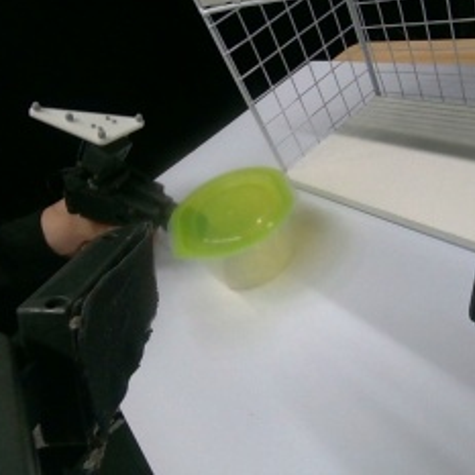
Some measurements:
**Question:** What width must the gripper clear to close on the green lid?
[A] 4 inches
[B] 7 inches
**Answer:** A

